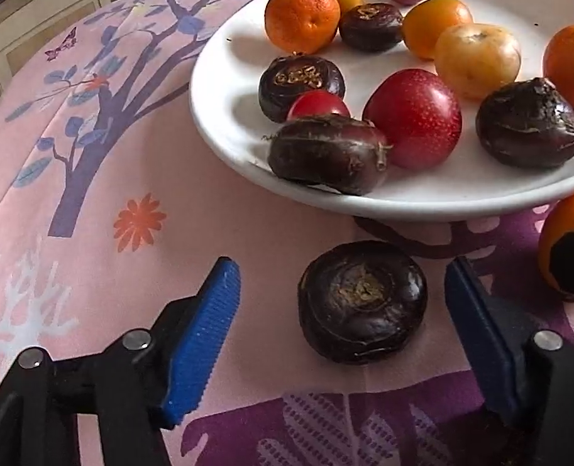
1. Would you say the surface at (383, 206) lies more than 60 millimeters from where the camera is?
Yes.
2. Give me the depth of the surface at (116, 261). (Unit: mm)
179 millimeters.
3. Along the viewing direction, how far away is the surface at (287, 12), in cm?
19.6 centimeters.
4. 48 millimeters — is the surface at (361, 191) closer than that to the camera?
No.
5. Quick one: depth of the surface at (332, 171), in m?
0.112 meters.
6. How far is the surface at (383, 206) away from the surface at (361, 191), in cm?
1.0 centimeters.
